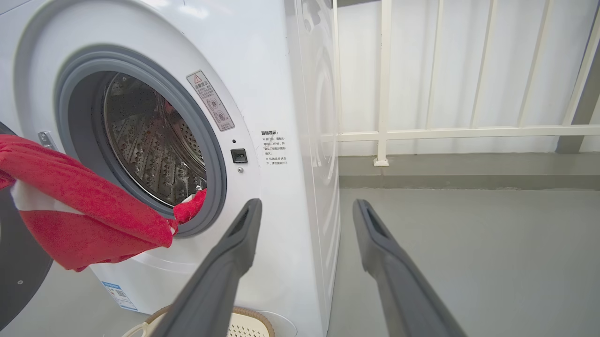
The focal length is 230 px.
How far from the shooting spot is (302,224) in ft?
1.12

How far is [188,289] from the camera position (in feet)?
0.21

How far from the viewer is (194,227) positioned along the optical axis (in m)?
0.43

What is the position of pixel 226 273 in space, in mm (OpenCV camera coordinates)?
(-22, 26, 70)

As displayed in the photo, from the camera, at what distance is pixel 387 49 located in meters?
0.99

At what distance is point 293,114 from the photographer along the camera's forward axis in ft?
0.89

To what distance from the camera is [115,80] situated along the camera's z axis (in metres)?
0.43

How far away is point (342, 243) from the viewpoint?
2.673 feet

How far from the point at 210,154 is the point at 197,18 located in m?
0.17

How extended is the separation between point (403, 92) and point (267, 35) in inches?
41.58

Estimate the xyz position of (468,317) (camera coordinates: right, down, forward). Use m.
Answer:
(0.407, 0.314, 0.533)

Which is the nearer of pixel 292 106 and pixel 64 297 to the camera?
pixel 292 106

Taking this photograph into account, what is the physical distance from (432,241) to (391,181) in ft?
1.29

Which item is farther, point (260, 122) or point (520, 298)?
point (520, 298)

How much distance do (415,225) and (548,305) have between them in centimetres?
40.9

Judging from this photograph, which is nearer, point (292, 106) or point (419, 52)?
point (292, 106)

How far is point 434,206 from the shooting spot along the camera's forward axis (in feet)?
3.12
